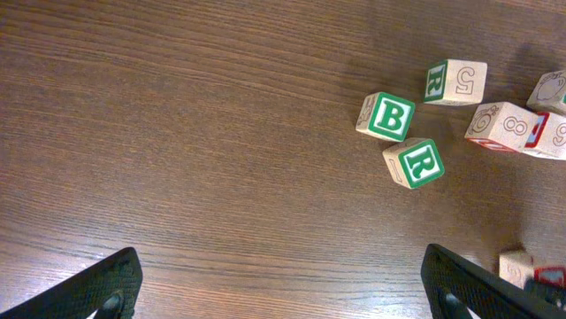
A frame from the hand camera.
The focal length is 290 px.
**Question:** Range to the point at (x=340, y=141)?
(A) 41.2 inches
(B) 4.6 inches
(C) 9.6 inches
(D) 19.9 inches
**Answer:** C

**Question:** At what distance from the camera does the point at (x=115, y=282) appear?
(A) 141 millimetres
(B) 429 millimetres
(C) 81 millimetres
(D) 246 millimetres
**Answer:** C

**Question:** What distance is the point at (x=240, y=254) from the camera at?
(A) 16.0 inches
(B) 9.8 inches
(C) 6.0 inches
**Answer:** B

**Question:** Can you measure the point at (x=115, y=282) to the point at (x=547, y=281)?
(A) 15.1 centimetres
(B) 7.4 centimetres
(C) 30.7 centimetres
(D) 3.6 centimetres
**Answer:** C

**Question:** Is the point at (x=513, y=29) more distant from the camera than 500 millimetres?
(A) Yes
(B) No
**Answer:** B

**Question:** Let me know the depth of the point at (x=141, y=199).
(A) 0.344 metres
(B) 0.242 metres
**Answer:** B

